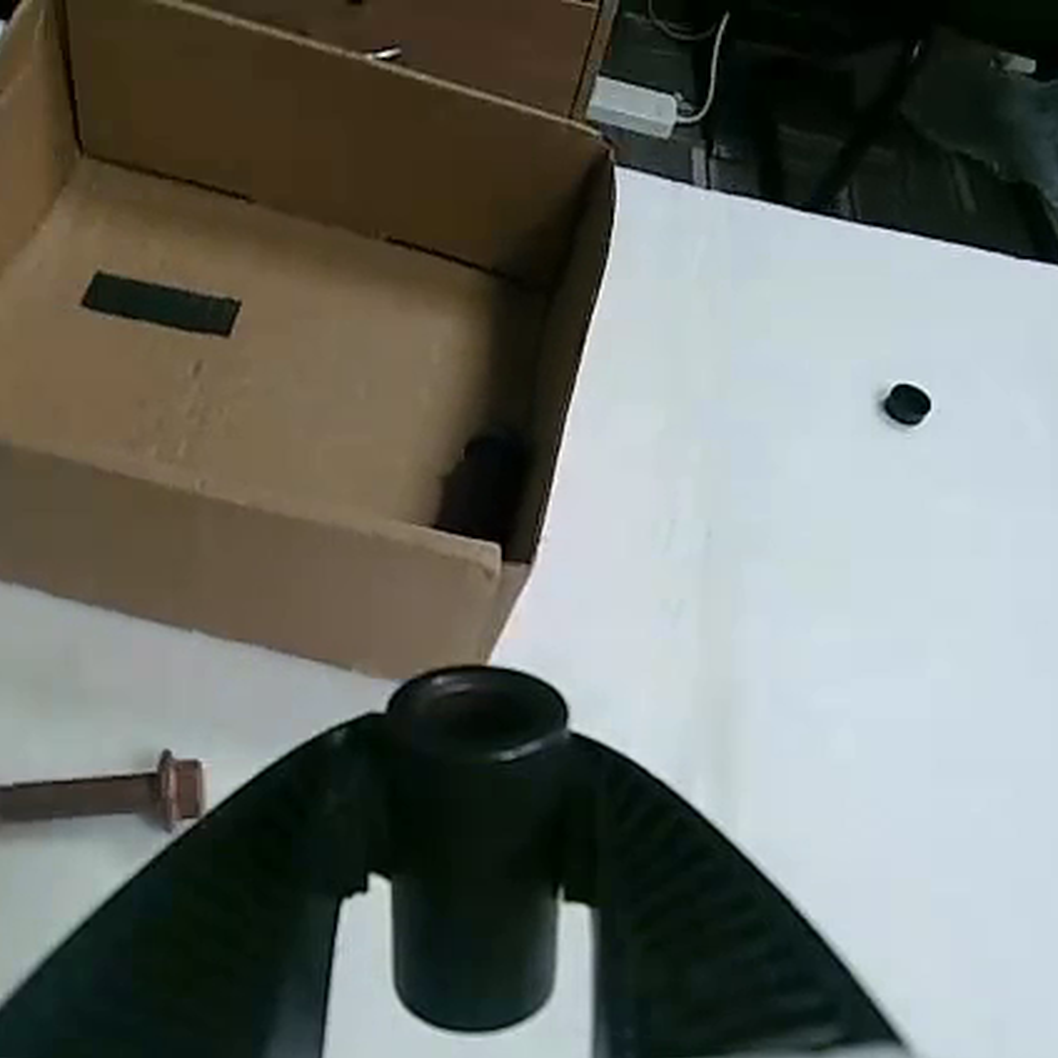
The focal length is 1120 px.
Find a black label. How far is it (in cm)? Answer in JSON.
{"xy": [160, 305], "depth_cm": 38.1}
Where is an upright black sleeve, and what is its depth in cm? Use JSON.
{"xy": [472, 847], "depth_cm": 12.5}
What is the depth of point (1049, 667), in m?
0.368
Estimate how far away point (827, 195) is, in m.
1.734
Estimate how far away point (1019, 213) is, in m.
1.998
